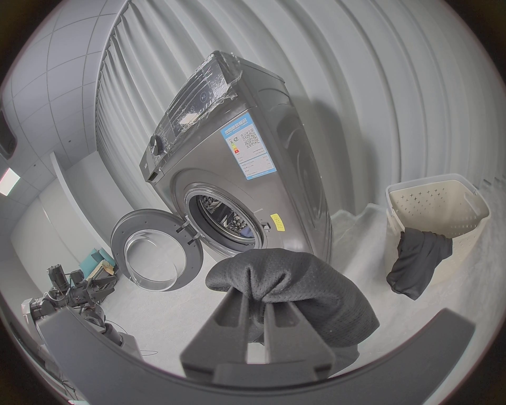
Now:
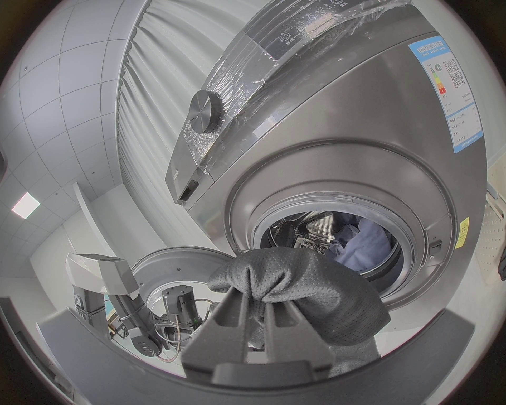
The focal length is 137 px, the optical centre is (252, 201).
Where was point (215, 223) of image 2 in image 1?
[167, 196]
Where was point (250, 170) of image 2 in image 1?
[177, 173]
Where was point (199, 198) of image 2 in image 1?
[158, 181]
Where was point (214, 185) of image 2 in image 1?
[164, 176]
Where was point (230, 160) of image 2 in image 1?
[168, 168]
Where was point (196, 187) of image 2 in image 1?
[156, 175]
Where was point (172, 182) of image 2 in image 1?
[143, 169]
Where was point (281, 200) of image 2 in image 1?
[191, 188]
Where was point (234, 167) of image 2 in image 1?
[170, 171]
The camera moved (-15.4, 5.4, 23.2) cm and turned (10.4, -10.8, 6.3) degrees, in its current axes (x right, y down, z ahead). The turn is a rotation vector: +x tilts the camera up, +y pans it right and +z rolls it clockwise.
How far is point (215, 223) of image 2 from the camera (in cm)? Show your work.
In image 1: (167, 196)
Lens distortion: too large to triangulate
Depth by eye: about 32.6 cm
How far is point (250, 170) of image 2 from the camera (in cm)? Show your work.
In image 1: (177, 173)
Lens distortion: too large to triangulate
Depth by eye: about 19.0 cm
